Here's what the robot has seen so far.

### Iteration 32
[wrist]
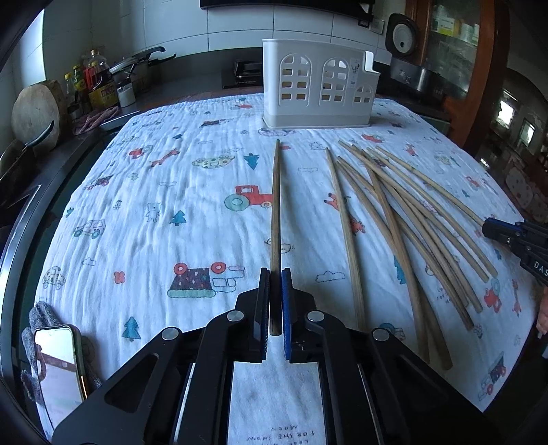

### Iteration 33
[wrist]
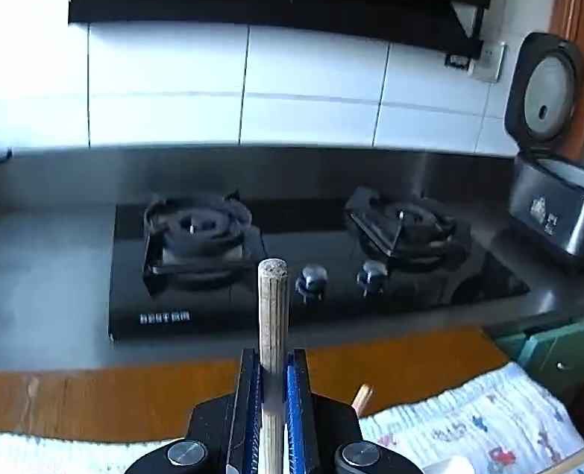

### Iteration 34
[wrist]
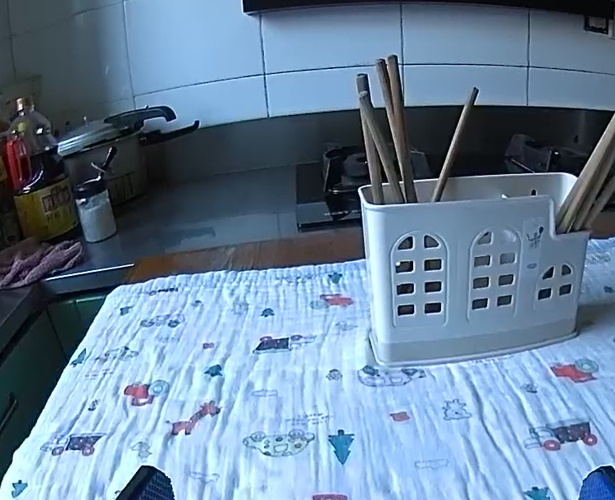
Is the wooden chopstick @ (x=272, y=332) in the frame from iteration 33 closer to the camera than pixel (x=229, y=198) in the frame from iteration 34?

Yes.

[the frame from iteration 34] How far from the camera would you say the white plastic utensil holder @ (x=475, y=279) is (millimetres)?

386

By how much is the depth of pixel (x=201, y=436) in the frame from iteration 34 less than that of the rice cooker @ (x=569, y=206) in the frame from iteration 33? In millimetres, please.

496

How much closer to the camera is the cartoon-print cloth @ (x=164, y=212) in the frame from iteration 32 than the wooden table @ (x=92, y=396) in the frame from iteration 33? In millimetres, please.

286

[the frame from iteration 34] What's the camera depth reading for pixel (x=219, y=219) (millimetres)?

885

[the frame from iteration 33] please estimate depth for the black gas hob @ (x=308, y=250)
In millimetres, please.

844

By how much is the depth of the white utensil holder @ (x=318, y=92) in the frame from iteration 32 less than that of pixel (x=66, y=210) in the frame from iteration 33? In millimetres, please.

605

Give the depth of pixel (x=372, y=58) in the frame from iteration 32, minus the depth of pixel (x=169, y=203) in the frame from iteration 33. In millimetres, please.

-573

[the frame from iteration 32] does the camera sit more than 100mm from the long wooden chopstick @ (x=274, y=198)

Yes.

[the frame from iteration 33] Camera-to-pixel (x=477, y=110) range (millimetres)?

1134

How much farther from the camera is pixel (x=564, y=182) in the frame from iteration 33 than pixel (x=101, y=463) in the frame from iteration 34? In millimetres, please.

517

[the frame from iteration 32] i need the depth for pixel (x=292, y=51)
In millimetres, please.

213

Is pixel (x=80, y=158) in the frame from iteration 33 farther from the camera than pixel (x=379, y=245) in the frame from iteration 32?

Yes.

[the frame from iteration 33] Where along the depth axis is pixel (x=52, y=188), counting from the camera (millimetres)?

878

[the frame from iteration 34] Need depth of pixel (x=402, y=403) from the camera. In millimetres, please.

367

